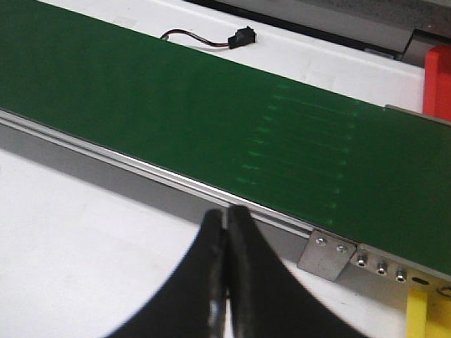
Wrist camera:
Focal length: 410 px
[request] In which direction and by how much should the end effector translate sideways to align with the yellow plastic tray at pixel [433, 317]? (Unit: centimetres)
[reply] 16.7 centimetres right or so.
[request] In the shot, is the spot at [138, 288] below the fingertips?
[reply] Yes.
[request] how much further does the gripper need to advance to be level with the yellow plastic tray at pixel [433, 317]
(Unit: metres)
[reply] 0.167 metres in the pointing direction.
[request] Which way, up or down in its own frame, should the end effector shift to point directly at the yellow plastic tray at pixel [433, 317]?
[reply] It's down in the gripper's frame.
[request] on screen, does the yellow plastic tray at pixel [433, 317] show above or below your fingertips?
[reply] The yellow plastic tray at pixel [433, 317] appears below the fingertips in the image.
